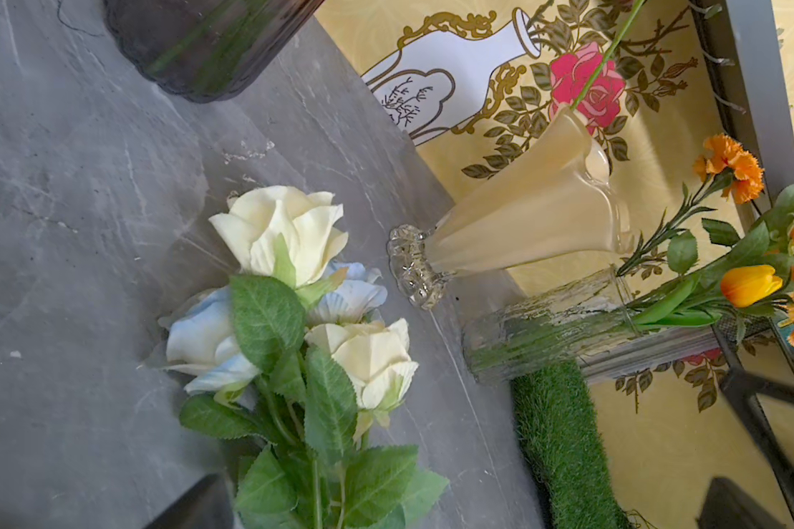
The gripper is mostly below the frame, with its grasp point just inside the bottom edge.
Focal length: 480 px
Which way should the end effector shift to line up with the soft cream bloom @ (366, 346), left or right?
left
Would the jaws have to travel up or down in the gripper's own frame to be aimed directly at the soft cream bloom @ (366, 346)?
down
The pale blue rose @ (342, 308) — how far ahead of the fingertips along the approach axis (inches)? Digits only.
8.4
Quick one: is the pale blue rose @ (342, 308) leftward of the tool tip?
Yes
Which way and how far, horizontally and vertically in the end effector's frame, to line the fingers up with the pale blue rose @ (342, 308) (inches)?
3.2 left / 4.2 down
